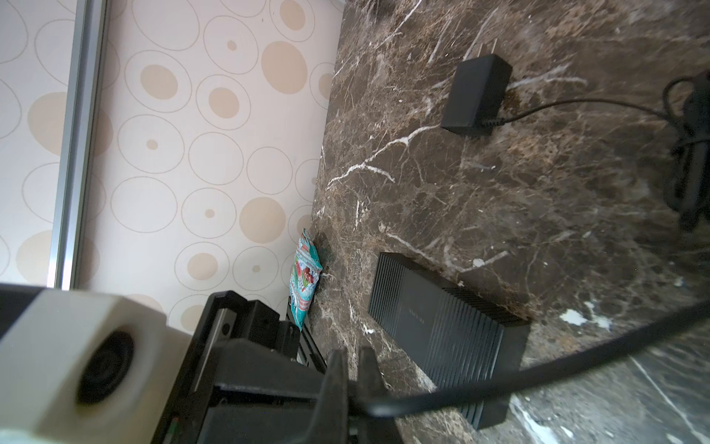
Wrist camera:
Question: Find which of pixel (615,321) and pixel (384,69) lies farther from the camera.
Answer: pixel (384,69)

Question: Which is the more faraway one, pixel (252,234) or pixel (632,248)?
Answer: pixel (252,234)

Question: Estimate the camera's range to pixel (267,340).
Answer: about 17.1 centimeters

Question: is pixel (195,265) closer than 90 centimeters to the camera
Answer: yes

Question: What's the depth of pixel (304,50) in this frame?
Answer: about 59.1 centimeters

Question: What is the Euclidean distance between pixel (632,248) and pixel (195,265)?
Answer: about 64.8 centimeters

